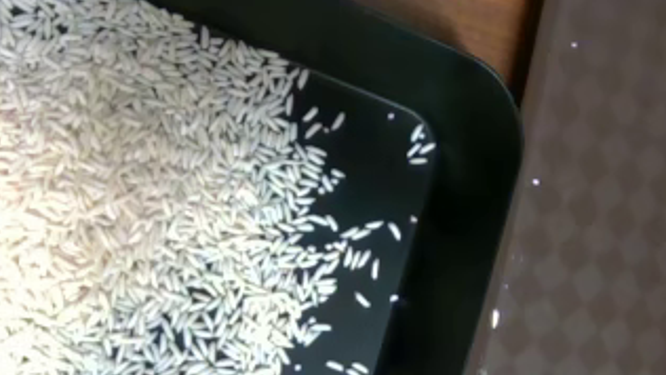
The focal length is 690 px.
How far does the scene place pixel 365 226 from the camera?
0.23 metres

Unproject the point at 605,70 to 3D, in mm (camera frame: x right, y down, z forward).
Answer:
(107, -46, 262)

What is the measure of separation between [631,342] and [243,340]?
0.15m

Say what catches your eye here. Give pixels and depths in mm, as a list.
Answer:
- rice [11, 260]: 200 mm
- black tray [464, 260]: 215 mm

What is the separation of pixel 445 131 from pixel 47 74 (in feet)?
0.41

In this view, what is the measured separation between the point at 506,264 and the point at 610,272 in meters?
0.05

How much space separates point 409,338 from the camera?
0.23 meters

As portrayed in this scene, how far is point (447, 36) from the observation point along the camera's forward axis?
24.5 cm

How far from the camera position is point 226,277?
217mm

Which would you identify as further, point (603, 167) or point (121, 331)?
point (603, 167)

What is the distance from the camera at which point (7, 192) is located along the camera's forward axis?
0.20m

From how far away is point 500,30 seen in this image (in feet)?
0.83

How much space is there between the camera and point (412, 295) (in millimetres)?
234

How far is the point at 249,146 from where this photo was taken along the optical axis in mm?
222

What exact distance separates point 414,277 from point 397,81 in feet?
0.22

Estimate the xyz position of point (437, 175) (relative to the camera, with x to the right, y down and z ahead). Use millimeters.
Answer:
(37, -4, 240)

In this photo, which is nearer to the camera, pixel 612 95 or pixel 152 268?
pixel 152 268

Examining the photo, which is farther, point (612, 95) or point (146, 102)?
point (612, 95)
